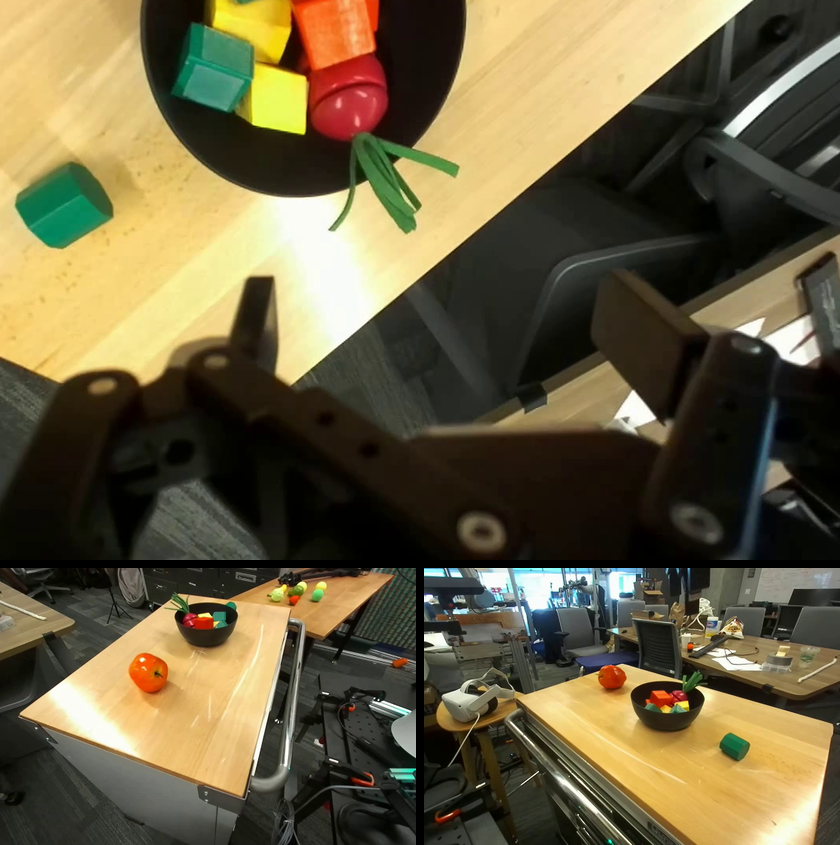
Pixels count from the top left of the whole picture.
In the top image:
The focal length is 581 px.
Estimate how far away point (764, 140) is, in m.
1.21
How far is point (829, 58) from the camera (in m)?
1.14
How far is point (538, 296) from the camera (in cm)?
110.3
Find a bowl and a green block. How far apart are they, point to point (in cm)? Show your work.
Bowl: pixel (272, 166), depth ~ 34.6 cm
Green block: pixel (64, 205), depth ~ 33.5 cm
Gap across the image ~ 12.1 cm
Depth gap = 34.6 - 33.5 = 1.1 cm
Straight-line distance = sqrt(gap across the image**2 + depth gap**2) = sqrt(12.1**2 + 1.1**2) = 12.1 cm
